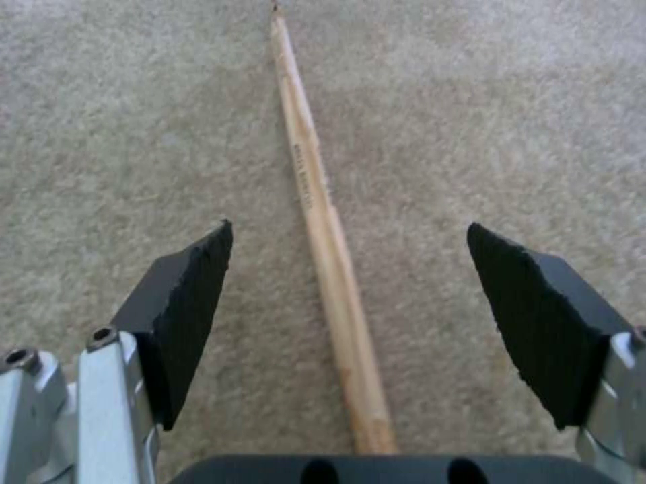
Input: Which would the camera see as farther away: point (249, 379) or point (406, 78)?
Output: That would be point (406, 78).
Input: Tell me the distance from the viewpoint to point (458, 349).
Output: Point (458, 349) sits about 5.5 inches away.
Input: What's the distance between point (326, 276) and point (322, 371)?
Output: About 1.2 inches, straight-line.
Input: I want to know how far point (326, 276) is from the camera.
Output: I'd estimate 5.6 inches.
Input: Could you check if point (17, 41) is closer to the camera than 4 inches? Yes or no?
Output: No
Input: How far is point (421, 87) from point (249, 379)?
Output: Estimated: 7.5 inches.
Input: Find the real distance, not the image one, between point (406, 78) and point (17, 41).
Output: About 10.5 inches.
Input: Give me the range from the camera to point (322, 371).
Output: It's 5.2 inches away.
